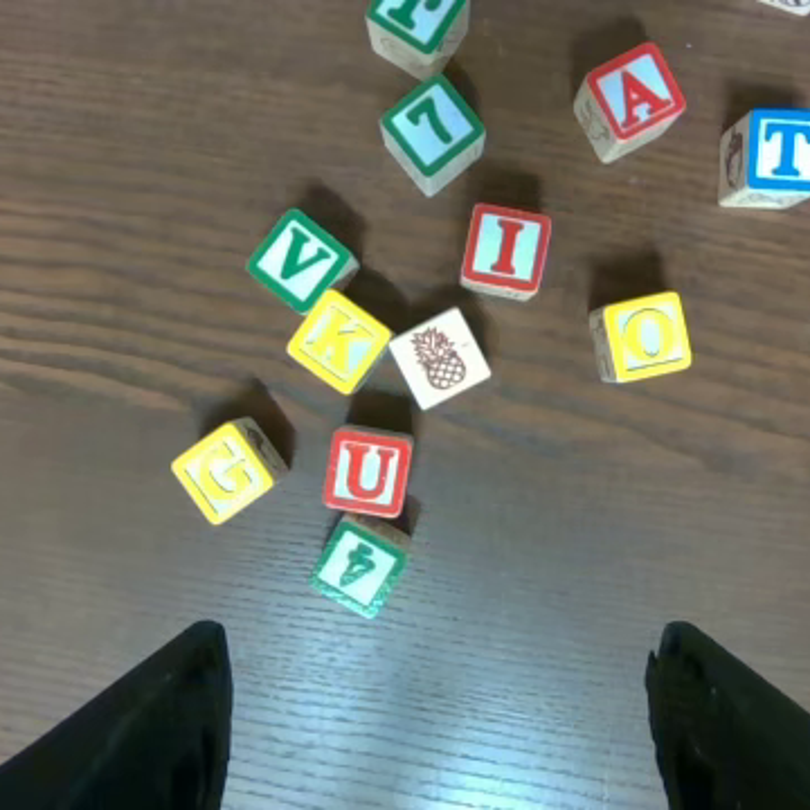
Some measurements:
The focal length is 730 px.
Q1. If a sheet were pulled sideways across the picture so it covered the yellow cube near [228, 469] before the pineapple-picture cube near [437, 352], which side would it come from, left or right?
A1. Left

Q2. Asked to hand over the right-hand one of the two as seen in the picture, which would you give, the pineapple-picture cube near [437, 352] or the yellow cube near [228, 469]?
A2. The pineapple-picture cube

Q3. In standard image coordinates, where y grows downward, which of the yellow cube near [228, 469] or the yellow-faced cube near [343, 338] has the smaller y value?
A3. The yellow-faced cube

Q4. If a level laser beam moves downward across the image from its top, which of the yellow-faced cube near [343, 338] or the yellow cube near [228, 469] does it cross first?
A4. The yellow-faced cube

